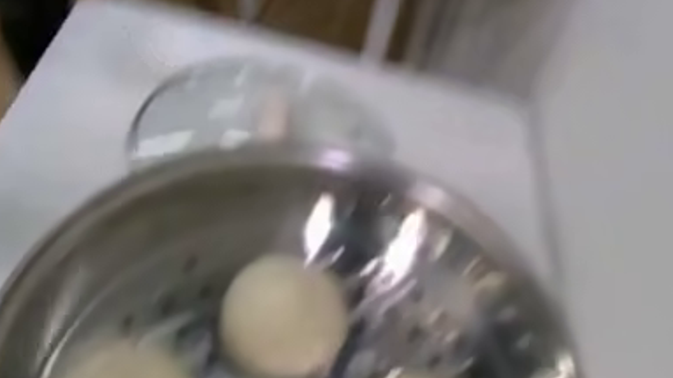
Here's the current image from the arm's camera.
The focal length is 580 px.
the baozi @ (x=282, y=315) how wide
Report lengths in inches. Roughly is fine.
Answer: about 3 inches
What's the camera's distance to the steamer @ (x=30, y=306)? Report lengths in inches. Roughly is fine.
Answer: about 11 inches
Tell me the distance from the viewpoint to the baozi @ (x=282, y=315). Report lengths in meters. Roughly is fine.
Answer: about 0.33 meters
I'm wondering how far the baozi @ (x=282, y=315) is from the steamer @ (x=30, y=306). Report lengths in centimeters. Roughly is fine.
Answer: about 12 centimeters
